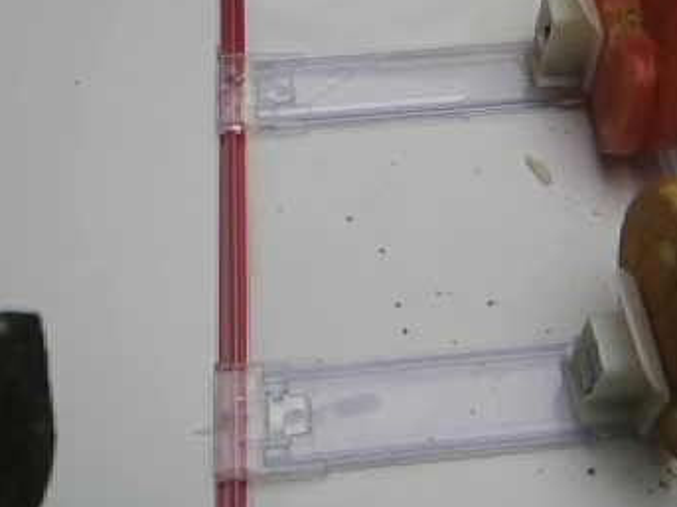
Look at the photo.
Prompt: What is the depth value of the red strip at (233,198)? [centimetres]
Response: about 38.3 cm

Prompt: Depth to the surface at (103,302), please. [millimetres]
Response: about 365 mm

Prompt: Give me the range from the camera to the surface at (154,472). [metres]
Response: about 0.336 m

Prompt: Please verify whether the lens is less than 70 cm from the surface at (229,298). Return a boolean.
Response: true

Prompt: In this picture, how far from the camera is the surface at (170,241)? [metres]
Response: about 0.376 m

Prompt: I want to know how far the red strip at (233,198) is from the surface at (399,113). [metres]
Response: about 0.077 m

